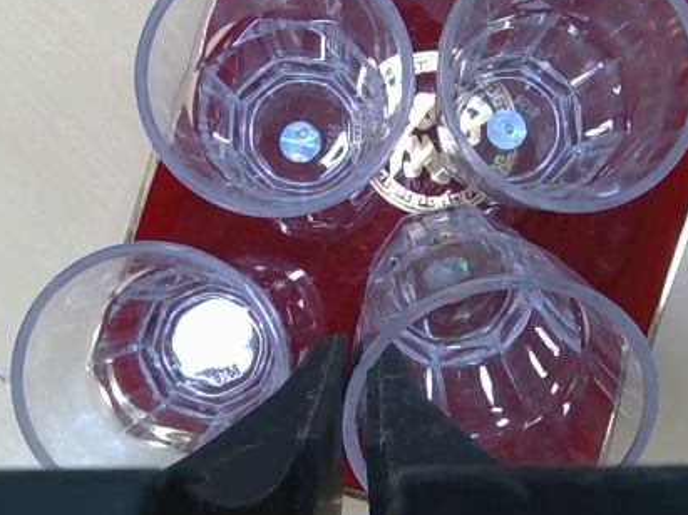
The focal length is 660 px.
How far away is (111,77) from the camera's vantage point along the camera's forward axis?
22.7 cm

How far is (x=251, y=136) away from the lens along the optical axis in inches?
8.51

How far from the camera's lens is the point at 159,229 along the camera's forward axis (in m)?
0.219

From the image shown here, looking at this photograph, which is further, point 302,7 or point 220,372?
point 220,372

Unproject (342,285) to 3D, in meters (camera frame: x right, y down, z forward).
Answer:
(0.000, 0.009, 0.221)

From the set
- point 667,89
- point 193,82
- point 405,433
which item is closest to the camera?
point 405,433

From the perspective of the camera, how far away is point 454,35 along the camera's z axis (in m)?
0.156

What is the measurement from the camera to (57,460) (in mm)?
153

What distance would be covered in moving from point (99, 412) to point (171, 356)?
0.119 ft

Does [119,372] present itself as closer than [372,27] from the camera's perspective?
No

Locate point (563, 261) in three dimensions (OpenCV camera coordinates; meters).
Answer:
(0.074, 0.001, 0.218)

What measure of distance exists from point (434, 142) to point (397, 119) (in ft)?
0.223

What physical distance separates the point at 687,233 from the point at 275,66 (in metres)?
0.142

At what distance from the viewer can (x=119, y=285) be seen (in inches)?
7.03

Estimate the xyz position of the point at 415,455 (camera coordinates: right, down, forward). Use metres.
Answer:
(0.009, 0.025, 0.081)

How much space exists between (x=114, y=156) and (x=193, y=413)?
9.0 cm

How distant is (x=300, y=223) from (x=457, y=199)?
5.4 cm

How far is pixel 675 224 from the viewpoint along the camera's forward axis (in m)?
0.207

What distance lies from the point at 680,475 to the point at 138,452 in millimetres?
173

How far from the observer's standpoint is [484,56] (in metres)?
0.210

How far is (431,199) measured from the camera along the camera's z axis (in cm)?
22.1

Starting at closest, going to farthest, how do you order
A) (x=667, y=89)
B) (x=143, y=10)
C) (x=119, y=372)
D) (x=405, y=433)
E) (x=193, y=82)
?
(x=405, y=433)
(x=667, y=89)
(x=193, y=82)
(x=119, y=372)
(x=143, y=10)

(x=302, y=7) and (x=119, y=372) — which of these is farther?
(x=119, y=372)
